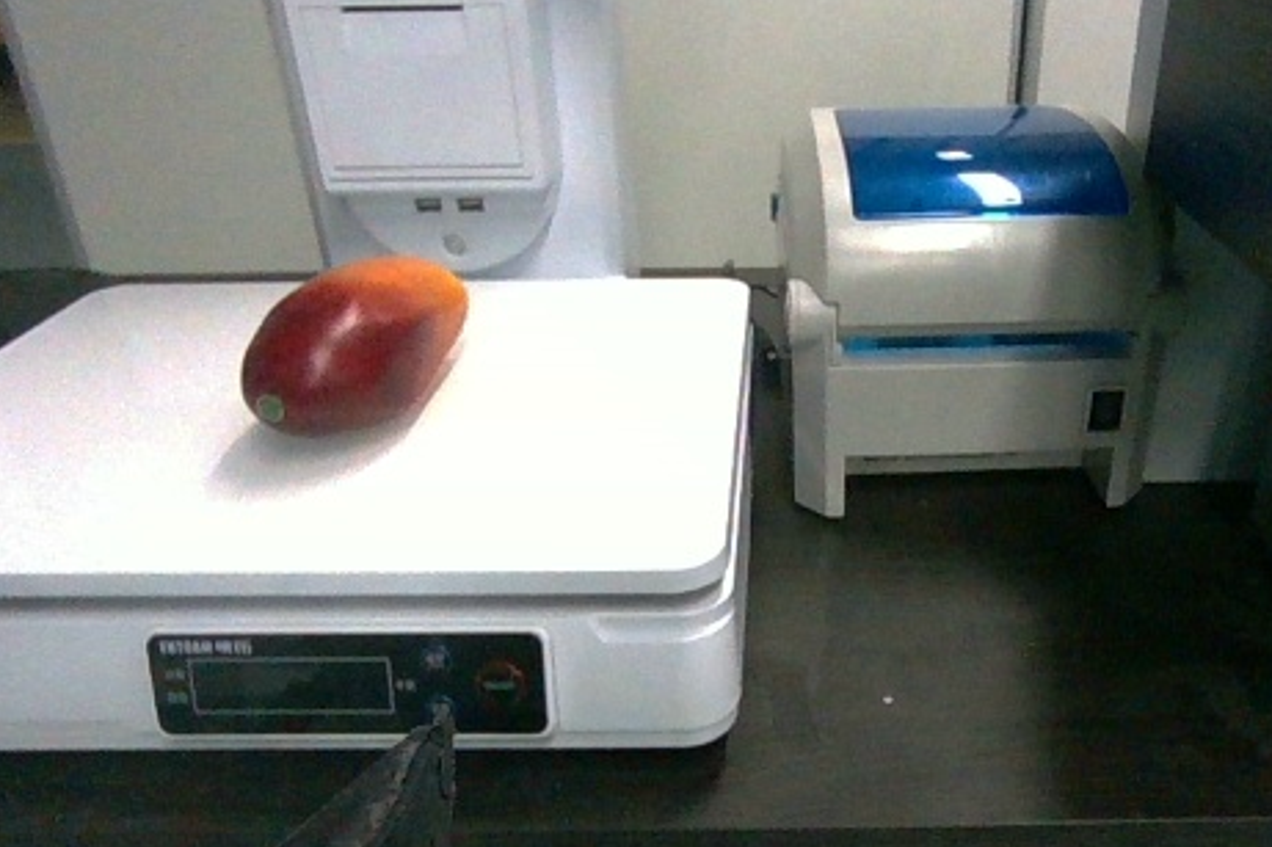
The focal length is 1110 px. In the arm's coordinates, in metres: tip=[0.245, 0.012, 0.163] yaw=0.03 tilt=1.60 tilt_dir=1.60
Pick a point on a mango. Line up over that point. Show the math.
Mango: at (351, 343)
Going straight down, the gripper lands: below the picture
Gap right in the picture ≈ -0.174 m
Gap up in the picture ≈ 0.305 m
Picture right, in the arm's axes = (cos(yaw), sin(yaw)) = (cos(0.03), sin(0.03)) = (1.000, 0.030)
Picture up, in the arm's axes = (-sin(yaw), cos(yaw)) = (-0.030, 1.000)
Move = gap right · picture right + gap up · picture up = -0.174 · (1.000, 0.030) + 0.305 · (-0.030, 1.000) = (-0.183, 0.300) m
Target = tip + move = (0.245, 0.012) + (-0.183, 0.300) = (0.062, 0.312) m
Distance to move = √((-0.183)² + 0.300²) = 0.351 m
Lined up before moving (within 0.02 m)? 0.351 ≥ 0.02, so no
